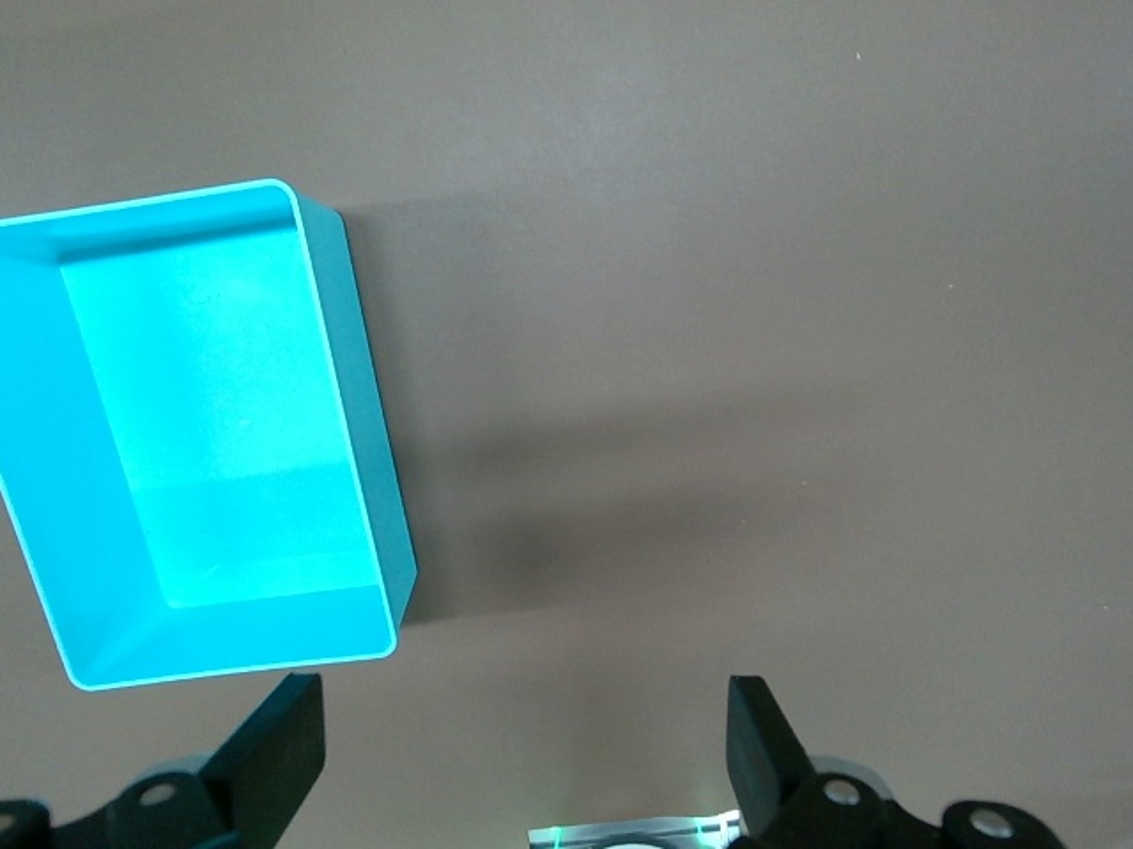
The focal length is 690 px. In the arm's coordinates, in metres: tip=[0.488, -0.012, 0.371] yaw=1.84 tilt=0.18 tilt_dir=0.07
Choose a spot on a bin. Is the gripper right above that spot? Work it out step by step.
Bin: pixel (363, 460)
Where the gripper would land: (575, 382)
Offset right in the picture ≈ -0.140 m
Offset up in the picture ≈ -0.034 m
Picture right, in the arm's axes = (cos(yaw), sin(yaw)) = (cos(1.84), sin(1.84)) = (-0.266, 0.964)
Picture up, in the arm's axes = (-sin(yaw), cos(yaw)) = (-0.964, -0.266)
Move = offset right * picture right + offset up * picture up = -0.140 * (-0.266, 0.964) + (-0.034) * (-0.964, -0.266) = (0.070, -0.126) m
New position = tip + move = (0.488, -0.012) + (0.070, -0.126) = (0.558, -0.138) m
Length of the move = sqrt(0.070^2 + (-0.126)^2) = 0.144 m
Lined up (within 0.02 m)? 0.144 >= 0.02, so no
